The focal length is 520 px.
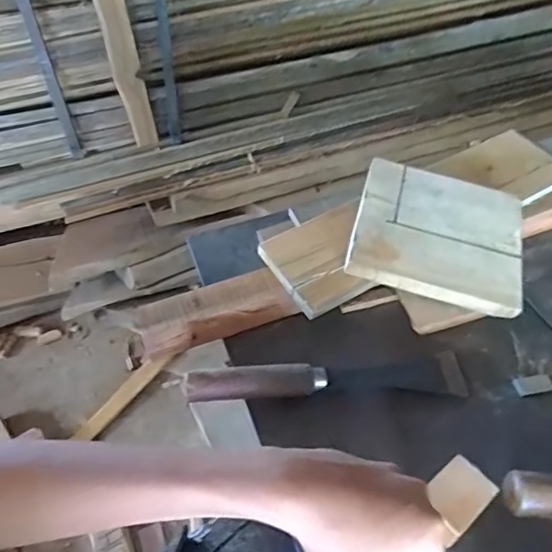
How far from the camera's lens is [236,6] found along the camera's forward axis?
1431 mm

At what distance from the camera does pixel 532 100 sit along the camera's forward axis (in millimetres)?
1669

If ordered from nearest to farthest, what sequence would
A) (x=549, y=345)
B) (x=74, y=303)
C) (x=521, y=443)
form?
(x=521, y=443) < (x=549, y=345) < (x=74, y=303)

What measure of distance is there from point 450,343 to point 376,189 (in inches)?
7.13

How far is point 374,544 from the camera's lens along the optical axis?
0.26 meters

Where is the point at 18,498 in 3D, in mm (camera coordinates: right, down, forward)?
(-132, 114, 264)

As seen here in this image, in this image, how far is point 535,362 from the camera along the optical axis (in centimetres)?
51.0

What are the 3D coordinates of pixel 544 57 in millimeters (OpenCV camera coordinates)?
(840, -683, 1614)

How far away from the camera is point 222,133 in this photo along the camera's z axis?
1492 mm

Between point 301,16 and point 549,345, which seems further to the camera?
point 301,16

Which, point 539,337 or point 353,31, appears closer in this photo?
point 539,337

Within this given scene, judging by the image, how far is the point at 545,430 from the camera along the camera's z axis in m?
0.46

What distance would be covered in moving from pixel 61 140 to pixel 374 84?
932mm

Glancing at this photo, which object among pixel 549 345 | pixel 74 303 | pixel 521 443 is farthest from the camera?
pixel 74 303

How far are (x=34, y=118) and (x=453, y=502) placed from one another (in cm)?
149.0

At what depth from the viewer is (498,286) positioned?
1.712 ft

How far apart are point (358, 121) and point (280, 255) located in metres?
1.09

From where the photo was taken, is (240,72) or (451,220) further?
(240,72)

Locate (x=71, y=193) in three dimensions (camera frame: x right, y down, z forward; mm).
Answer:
(-558, -226, 1409)

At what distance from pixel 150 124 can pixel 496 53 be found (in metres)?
1.07

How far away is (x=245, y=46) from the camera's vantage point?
1.46 m

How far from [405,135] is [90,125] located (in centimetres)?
93.0

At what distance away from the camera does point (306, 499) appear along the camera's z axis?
26.5 cm
